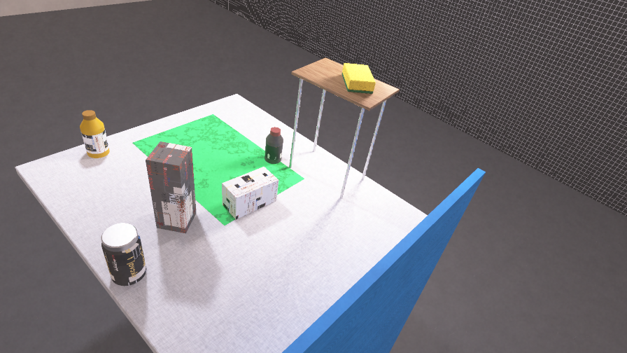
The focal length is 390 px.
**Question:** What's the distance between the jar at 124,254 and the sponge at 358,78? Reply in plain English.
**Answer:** Roughly 62.6 cm in a straight line.

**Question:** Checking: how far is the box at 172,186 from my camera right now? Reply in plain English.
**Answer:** That's 82.9 cm.

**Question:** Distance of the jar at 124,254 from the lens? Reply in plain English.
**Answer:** Estimated at 73.0 cm.

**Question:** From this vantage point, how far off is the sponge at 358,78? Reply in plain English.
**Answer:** I'd estimate 92.6 cm.

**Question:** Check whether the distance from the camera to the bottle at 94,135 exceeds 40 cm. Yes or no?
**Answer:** Yes

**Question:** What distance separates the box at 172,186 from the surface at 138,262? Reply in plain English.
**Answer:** 16.5 cm

